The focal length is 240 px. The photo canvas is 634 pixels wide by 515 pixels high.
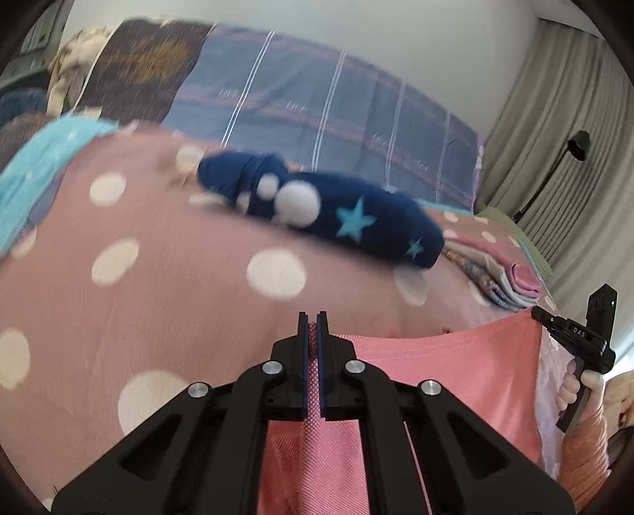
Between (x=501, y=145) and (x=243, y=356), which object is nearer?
(x=243, y=356)

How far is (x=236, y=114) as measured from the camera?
2.237ft

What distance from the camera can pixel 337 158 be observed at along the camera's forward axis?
815 mm

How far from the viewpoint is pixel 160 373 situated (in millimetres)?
144

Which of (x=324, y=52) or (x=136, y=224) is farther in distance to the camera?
(x=324, y=52)

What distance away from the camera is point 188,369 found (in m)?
0.157

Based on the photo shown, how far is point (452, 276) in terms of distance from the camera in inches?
16.19

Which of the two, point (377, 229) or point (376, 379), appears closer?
point (376, 379)

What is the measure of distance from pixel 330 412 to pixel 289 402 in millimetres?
13

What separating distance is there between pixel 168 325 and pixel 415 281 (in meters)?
0.332

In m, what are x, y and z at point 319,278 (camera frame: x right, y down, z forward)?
(0.006, 0.024, 0.285)

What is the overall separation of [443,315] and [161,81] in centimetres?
105.0

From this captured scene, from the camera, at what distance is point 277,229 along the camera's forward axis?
1.084ft

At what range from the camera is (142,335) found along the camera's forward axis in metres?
0.160

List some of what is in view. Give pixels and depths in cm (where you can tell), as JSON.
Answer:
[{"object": "salmon-pink garment", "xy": [447, 364]}, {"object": "navy star-print garment", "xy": [337, 214], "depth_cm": 31.0}, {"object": "dusty-pink polka-dot bedspread", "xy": [158, 293], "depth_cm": 19.5}, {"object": "blue plaid quilt", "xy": [317, 118], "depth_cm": 77.3}]

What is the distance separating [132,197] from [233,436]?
0.393m

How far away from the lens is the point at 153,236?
0.813 feet

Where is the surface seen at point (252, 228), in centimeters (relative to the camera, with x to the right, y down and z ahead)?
(-8.1, -3.9, 31.2)
